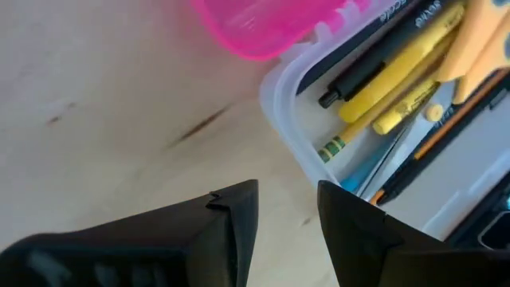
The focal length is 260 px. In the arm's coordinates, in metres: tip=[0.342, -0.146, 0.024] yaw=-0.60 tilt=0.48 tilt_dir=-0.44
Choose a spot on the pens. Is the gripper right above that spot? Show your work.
Pens: at (398, 76)
Going straight down, the gripper lands at: (252, 170)
Offset right in the picture ~ 0.081 m
Offset up in the picture ~ 0.047 m
Picture right, in the arm's axes = (cos(yaw), sin(yaw)) = (cos(-0.60), sin(-0.60)) = (0.825, -0.565)
Picture up, in the arm's axes = (-sin(yaw), cos(yaw)) = (0.565, 0.825)
Move = offset right * picture right + offset up * picture up = 0.081 * (0.825, -0.565) + 0.047 * (0.565, 0.825) = (0.093, -0.007) m
Goal = tip + move = (0.342, -0.146) + (0.093, -0.007) = (0.435, -0.153) m
Length of the move = sqrt(0.093**2 + (-0.007)**2) = 0.093 m
Lined up (within 0.02 m)? 0.093 >= 0.02, so no
